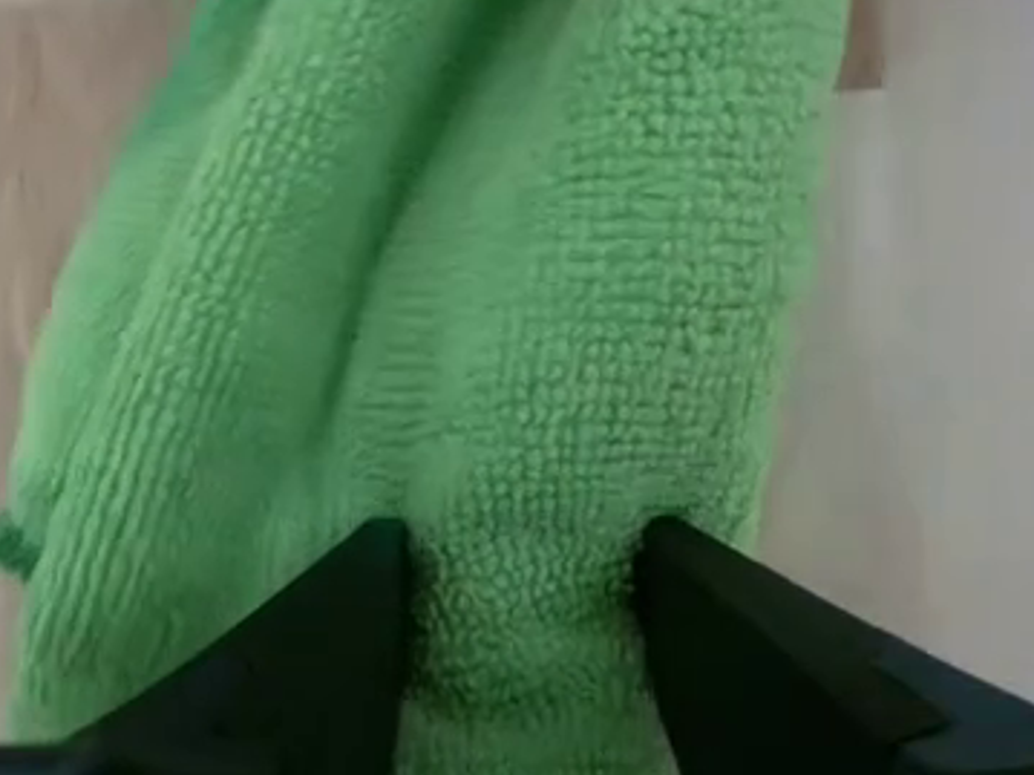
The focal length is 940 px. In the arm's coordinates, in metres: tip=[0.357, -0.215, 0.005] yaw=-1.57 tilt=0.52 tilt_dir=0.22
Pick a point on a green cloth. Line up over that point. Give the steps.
Green cloth: at (436, 269)
Spot straight below the gripper: (514, 561)
Error right in the picture: about -0.009 m
Error up in the picture: about 0.035 m
Picture right, in the arm's axes = (cos(yaw), sin(yaw)) = (cos(-1.57), sin(-1.57)) = (0.001, -1.000)
Picture up, in the arm's axes = (-sin(yaw), cos(yaw)) = (1.000, 0.001)
Move = error right * picture right + error up * picture up = -0.009 * (0.001, -1.000) + 0.035 * (1.000, 0.001) = (0.035, 0.009) m
Goal = tip + move = (0.357, -0.215) + (0.035, 0.009) = (0.392, -0.206) m
Distance to move = sqrt(0.035^2 + 0.009^2) = 0.036 m
Lined up before the move (within 0.02 m)? 0.036 >= 0.02, so no
